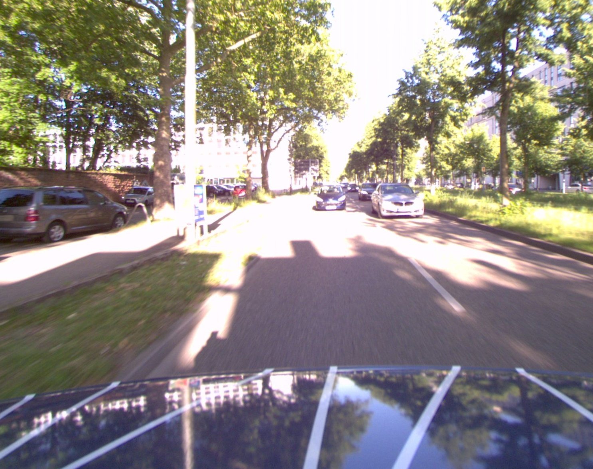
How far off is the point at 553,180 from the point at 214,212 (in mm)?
78642

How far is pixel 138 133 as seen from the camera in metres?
28.3

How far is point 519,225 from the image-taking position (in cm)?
953

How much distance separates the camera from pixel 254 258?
7871 millimetres

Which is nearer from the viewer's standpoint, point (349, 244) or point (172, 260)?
point (172, 260)

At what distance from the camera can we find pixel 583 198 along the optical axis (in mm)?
21178

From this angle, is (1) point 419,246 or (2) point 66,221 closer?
(1) point 419,246

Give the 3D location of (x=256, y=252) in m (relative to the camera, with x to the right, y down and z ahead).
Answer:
(-0.84, 0.36, 8.34)

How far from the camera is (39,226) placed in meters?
10.7

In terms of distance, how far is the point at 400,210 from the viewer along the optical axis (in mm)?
15159

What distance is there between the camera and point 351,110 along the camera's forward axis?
36265 mm

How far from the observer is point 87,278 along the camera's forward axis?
6.20 metres

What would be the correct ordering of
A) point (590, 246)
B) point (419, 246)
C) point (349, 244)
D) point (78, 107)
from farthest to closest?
point (78, 107) → point (349, 244) → point (419, 246) → point (590, 246)

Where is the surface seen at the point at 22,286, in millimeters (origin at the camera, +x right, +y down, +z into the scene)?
(-3958, 702, 5941)

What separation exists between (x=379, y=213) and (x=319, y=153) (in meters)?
45.6

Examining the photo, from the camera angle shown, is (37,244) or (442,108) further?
(442,108)

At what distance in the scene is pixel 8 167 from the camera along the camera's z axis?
70.9ft

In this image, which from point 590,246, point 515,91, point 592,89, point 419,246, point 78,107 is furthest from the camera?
point 78,107

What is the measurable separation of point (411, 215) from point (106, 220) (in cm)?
1166

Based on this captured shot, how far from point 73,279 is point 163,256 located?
5.60 ft

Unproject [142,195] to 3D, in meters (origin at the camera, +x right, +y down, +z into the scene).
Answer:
(-11.33, -3.10, 28.53)

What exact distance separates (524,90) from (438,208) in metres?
7.20

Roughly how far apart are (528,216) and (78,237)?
15370mm
